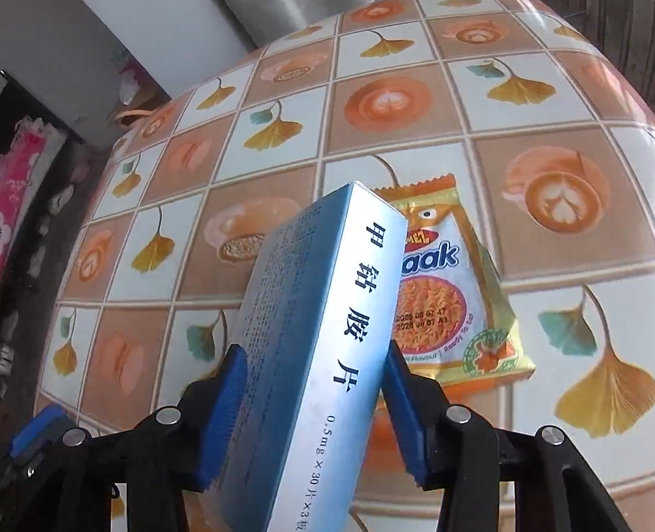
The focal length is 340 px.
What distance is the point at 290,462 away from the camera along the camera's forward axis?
0.083 metres

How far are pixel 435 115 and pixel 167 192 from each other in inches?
9.30

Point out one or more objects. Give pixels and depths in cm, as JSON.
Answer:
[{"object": "blue medicine box", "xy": [314, 374], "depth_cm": 9.2}]

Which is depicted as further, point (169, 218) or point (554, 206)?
point (169, 218)

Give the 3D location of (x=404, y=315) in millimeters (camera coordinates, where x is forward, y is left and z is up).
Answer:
(153, -36, -23)

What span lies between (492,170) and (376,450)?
157 millimetres

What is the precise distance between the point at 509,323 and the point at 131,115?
1185 mm

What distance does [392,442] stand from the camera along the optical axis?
0.128 m

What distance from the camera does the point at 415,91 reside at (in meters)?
0.221

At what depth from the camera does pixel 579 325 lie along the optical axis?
0.116 metres

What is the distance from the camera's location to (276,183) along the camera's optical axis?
0.224 meters

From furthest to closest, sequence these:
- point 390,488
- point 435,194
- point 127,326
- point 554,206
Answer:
1. point 127,326
2. point 435,194
3. point 554,206
4. point 390,488

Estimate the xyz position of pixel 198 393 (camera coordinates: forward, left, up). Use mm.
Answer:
(86, 37, -37)

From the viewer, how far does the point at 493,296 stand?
5.50 inches

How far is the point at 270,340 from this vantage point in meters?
0.113

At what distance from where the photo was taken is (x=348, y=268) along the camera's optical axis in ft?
0.348

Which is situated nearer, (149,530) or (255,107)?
(149,530)

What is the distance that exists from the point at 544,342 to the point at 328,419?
0.099 meters
